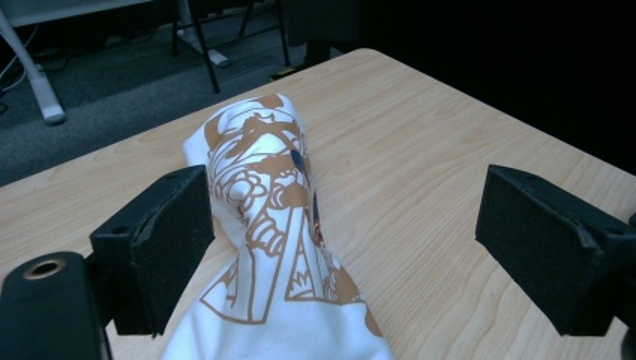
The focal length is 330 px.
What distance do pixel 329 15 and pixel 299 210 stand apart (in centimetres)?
127.3

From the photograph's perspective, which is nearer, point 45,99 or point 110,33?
point 45,99

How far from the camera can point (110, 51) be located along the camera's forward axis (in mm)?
1746

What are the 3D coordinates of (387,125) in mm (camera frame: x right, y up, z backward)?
(88, 67, -400)

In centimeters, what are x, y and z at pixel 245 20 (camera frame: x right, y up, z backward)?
(-43.1, 96.3, -195.5)

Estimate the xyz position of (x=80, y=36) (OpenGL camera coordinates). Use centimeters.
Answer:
(-126.9, 76.7, -172.9)

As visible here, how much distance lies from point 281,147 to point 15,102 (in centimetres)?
175.6

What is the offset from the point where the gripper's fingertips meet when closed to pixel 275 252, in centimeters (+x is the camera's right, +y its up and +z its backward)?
(-3.3, -3.3, -6.4)

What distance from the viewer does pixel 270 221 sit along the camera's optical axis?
7.28 inches

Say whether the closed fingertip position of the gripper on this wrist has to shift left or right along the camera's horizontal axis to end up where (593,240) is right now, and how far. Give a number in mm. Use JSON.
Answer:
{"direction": "right", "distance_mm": 44}

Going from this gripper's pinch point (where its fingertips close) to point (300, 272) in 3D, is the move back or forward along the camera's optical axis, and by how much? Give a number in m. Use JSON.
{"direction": "forward", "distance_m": 0.063}

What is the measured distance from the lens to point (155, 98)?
4.806 feet

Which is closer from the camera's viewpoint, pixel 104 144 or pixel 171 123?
pixel 171 123

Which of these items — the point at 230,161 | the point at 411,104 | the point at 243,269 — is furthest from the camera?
the point at 411,104

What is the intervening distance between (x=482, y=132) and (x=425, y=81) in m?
0.13

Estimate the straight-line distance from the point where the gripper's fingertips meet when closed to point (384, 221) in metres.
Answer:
0.20

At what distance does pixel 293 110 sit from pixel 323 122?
0.363ft

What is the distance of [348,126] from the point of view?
39.3 cm

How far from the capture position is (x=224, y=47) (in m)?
1.81

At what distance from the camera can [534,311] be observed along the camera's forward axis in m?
0.25

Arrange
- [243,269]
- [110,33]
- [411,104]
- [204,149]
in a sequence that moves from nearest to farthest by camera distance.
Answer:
[243,269] < [204,149] < [411,104] < [110,33]

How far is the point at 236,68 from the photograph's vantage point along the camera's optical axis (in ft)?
5.44

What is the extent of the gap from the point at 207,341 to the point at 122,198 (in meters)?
0.18

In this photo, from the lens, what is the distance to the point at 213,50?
1.77 m

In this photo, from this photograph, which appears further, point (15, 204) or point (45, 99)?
point (45, 99)

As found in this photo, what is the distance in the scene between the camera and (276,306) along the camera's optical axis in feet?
0.56

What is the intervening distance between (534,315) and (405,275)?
0.10m
